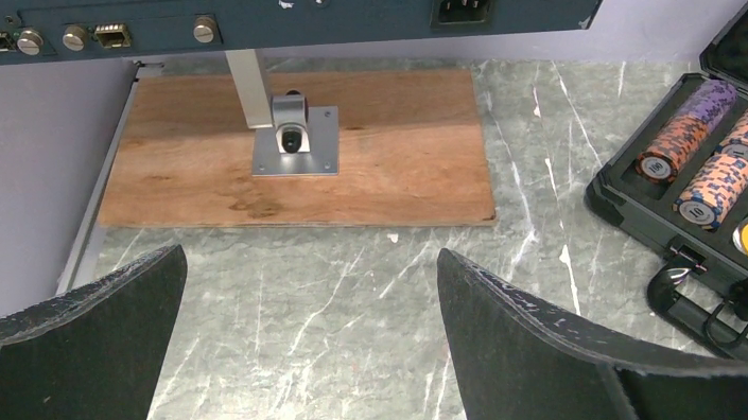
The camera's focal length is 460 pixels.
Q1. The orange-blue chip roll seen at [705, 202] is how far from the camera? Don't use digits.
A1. Forty-two centimetres.

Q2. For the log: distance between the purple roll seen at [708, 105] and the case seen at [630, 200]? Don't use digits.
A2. Fifteen centimetres.

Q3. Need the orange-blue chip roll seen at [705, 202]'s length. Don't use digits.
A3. Eight centimetres.

